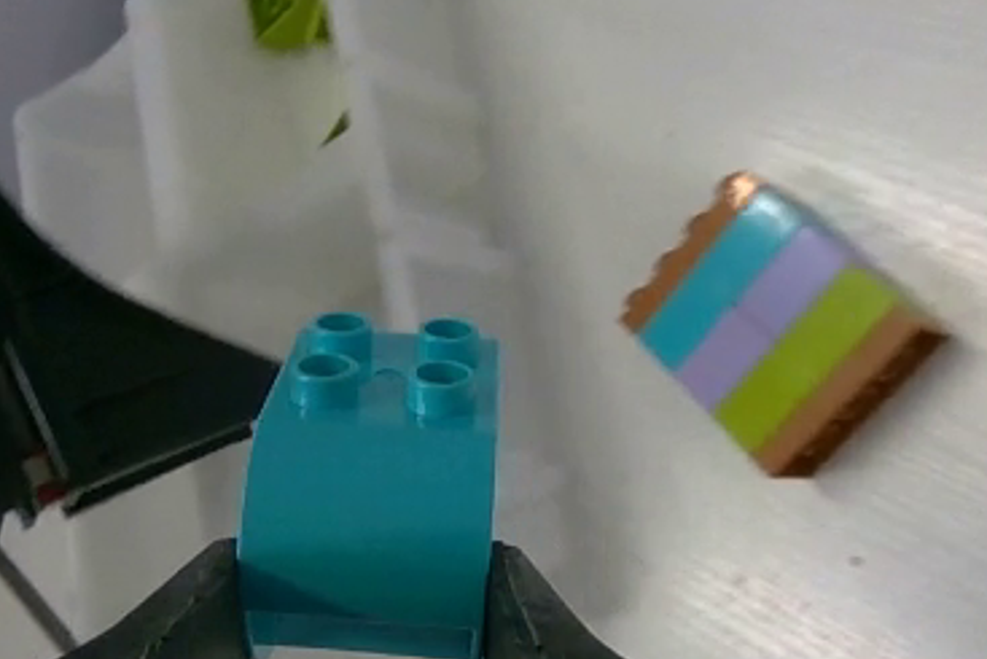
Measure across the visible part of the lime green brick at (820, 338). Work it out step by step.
Physical span: about 6.2 cm
Opposite edges: (730, 435), (877, 278)
Span in pixels = sqrt((877 - 730)^2 + (435 - 278)^2) = 215 px
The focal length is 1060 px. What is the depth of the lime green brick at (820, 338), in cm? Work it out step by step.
Depth = focal length * physical span / span in pixels = 1060 * 6.2 / 215 = 30.6 cm
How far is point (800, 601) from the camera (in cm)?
34.4
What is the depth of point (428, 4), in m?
0.44
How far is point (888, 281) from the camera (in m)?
0.31
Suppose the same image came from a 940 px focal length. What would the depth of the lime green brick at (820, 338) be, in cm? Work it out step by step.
Depth = focal length * physical span / span in pixels = 940 * 6.2 / 215 = 27.1 cm
